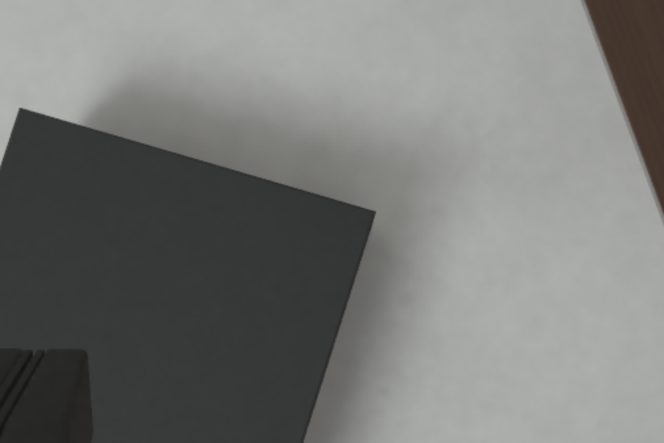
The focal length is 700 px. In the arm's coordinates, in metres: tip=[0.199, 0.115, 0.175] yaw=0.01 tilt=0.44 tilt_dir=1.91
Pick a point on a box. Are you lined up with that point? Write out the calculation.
Box: pixel (165, 317)
Where the gripper would land: (173, 359)
Offset right in the picture ≈ -0.003 m
Offset up in the picture ≈ 0.013 m
Picture right, in the arm's axes = (cos(yaw), sin(yaw)) = (cos(0.01), sin(0.01)) = (1.000, 0.010)
Picture up, in the arm's axes = (-sin(yaw), cos(yaw)) = (-0.010, 1.000)
Move = offset right * picture right + offset up * picture up = -0.003 * (1.000, 0.010) + 0.013 * (-0.010, 1.000) = (-0.003, 0.013) m
New position = tip + move = (0.199, 0.115) + (-0.003, 0.013) = (0.196, 0.128) m
Distance to move = sqrt((-0.003)^2 + 0.013^2) = 0.013 m
Lined up (within 0.02 m)? 0.013 < 0.02, so yes
